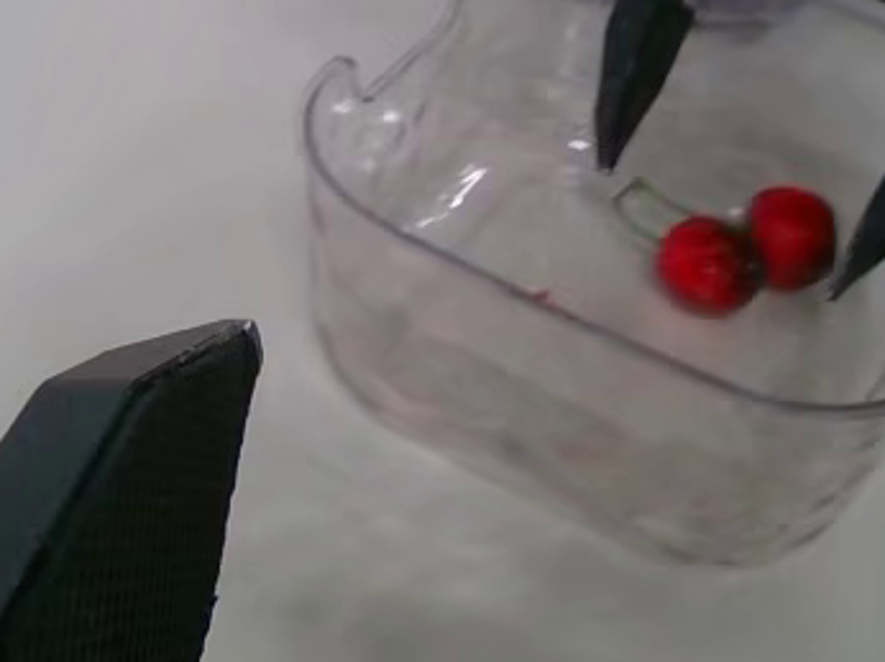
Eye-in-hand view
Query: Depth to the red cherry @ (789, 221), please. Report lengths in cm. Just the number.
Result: 29.6
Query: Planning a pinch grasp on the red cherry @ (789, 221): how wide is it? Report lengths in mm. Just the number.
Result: 24
